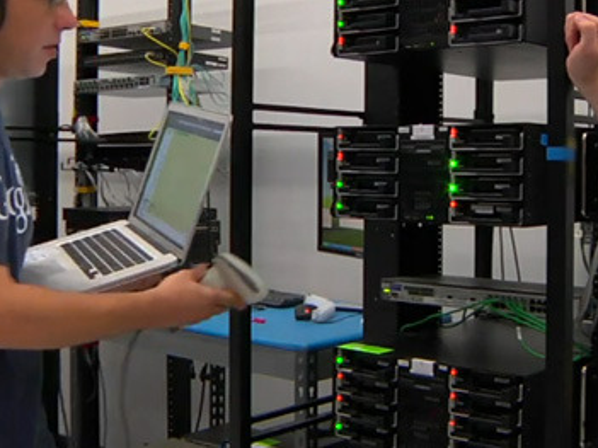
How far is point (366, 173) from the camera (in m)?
2.07
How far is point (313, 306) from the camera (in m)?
2.69
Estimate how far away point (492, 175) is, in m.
1.85
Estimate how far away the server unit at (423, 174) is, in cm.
198.4
